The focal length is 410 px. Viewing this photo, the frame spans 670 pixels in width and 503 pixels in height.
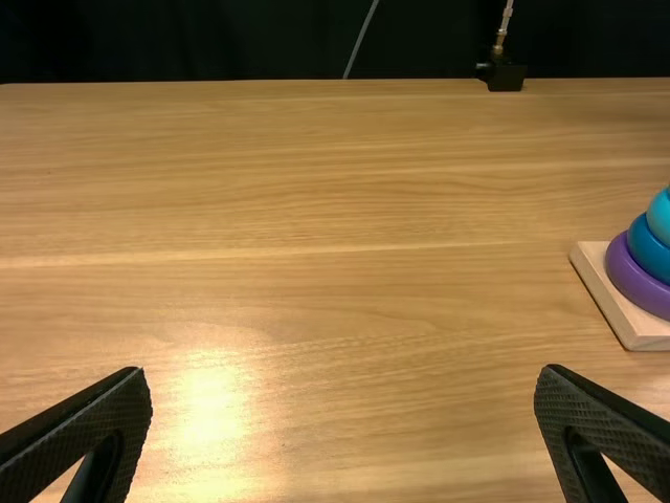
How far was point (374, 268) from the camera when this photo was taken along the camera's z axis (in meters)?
0.300

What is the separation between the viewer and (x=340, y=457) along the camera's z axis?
20.1cm

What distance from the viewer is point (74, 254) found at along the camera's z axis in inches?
12.02

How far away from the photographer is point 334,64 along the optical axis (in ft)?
1.916

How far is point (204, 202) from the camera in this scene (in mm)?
356

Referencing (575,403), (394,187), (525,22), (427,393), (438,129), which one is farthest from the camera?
(525,22)

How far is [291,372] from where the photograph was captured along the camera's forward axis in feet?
0.773

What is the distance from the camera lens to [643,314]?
25.1 centimetres

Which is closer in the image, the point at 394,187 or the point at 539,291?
the point at 539,291

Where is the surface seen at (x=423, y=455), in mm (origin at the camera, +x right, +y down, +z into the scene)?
(42, 102, 202)

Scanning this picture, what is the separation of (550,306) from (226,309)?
21.6cm

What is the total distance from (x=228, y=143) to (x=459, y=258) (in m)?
0.271

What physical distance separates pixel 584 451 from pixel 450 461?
0.152m

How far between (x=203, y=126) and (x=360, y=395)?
1.194 feet

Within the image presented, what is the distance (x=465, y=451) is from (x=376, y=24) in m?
0.545

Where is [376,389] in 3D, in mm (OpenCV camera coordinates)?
(21, 78, 229)

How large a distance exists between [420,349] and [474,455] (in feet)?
0.214

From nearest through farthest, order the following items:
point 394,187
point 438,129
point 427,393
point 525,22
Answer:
point 427,393 → point 394,187 → point 438,129 → point 525,22

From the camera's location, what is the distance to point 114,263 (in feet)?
0.979

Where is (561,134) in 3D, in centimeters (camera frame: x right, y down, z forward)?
(25.5, -13.1, 46.4)

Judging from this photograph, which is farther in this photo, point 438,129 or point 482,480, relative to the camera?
point 438,129

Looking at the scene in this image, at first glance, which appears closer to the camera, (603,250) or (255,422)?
(255,422)

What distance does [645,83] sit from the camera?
592mm
